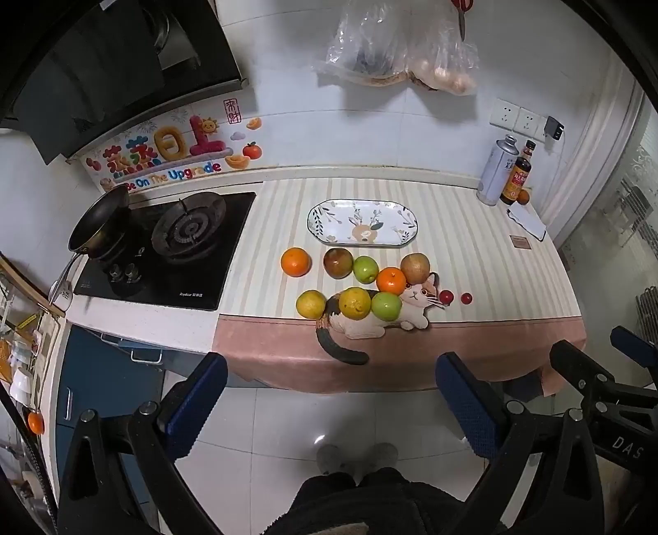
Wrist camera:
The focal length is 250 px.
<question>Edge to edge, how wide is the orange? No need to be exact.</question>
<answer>7 centimetres</answer>
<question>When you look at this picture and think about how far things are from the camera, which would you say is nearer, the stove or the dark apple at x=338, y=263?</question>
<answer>the dark apple</answer>
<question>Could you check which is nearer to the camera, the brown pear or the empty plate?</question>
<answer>the brown pear</answer>
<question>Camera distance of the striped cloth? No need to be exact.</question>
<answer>63 centimetres</answer>
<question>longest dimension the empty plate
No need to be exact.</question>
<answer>28 centimetres</answer>
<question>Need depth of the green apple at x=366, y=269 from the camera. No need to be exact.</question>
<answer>52 centimetres</answer>
